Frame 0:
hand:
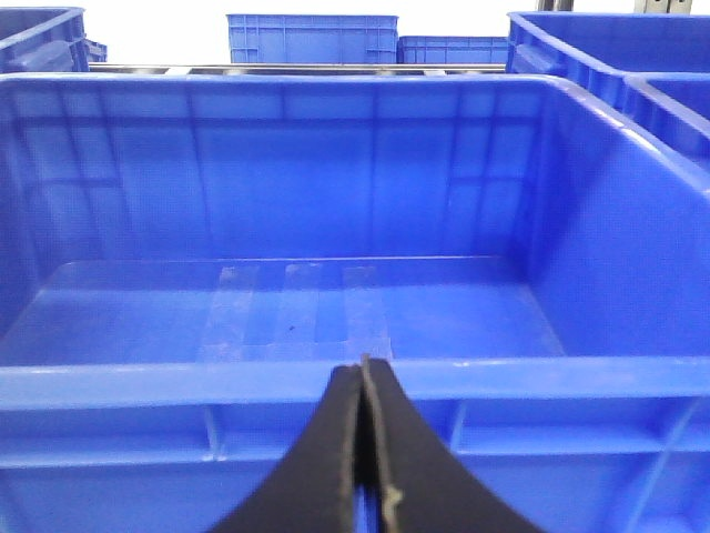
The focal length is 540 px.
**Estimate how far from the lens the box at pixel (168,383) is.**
~14.8 cm

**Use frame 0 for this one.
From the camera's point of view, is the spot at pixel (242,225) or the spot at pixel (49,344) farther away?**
the spot at pixel (242,225)

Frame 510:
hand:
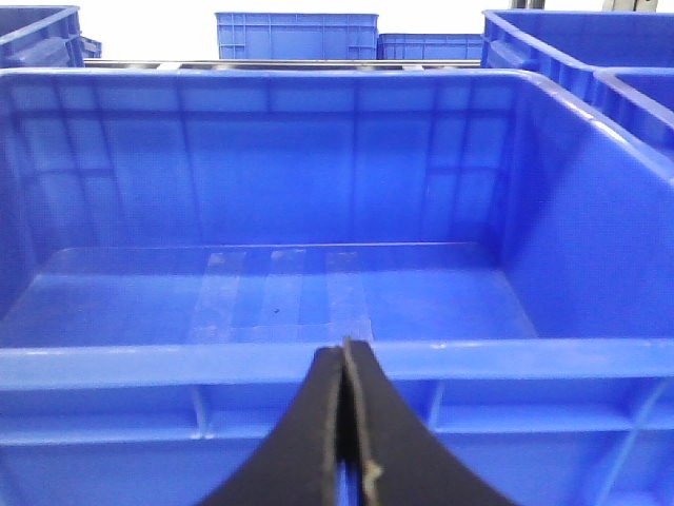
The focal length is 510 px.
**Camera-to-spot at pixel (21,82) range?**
~38.5 cm

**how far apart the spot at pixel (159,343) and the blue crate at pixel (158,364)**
~23.3 cm

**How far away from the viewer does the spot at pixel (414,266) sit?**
~44.2 cm

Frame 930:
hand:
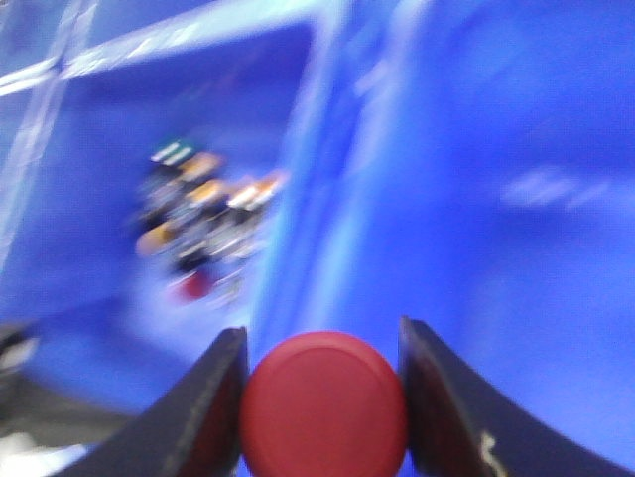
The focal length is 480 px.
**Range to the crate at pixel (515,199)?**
~33.9 cm

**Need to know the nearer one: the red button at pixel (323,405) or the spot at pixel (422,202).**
the red button at pixel (323,405)

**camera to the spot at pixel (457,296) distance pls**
~34.0 cm

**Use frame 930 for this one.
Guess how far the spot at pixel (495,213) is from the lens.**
~34.4 cm

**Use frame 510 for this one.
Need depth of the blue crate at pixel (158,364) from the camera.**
~14.7 cm

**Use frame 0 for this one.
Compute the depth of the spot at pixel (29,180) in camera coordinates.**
~41.0 cm

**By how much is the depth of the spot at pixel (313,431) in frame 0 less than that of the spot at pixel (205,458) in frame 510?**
9.3 cm

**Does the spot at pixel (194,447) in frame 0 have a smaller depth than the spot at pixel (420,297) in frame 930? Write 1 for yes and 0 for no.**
1

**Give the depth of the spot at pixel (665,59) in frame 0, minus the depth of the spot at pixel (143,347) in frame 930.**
17.8 cm

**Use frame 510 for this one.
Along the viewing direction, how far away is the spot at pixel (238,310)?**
~39.4 cm

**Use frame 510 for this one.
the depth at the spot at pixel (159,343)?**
~36.4 cm

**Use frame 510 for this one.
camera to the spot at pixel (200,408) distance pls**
~16.1 cm

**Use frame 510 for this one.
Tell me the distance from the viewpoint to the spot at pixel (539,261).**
~37.1 cm

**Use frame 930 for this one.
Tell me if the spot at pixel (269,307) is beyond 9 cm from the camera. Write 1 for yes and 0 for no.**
1

